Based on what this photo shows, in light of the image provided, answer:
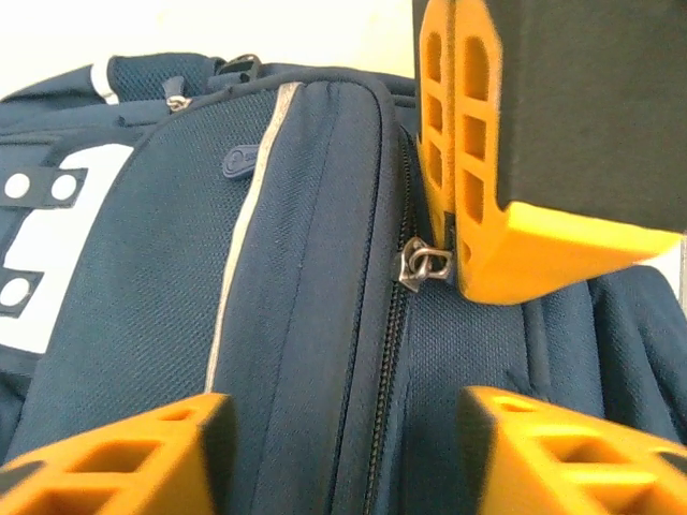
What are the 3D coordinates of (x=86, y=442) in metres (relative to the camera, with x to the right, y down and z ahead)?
(-0.042, 0.032, 0.069)

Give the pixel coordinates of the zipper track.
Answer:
(386, 354)

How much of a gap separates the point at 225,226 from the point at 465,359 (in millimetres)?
89

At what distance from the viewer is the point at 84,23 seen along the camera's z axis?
41.1cm

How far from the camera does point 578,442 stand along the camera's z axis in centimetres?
7.2

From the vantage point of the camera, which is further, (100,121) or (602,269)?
(100,121)

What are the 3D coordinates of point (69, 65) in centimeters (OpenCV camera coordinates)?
(-25.4, -17.8, 39.0)

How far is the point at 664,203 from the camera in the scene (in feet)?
0.223

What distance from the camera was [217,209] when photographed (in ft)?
0.494

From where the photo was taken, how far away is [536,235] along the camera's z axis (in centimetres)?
7.0

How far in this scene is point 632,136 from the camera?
6.2cm

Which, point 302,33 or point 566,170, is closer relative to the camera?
point 566,170

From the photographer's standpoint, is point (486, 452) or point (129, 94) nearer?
point (486, 452)

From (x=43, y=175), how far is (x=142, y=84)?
77mm

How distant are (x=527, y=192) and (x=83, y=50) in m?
0.464

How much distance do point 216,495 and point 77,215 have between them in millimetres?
174

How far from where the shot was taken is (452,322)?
0.117 m

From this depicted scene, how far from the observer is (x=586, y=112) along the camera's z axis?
6.0 centimetres
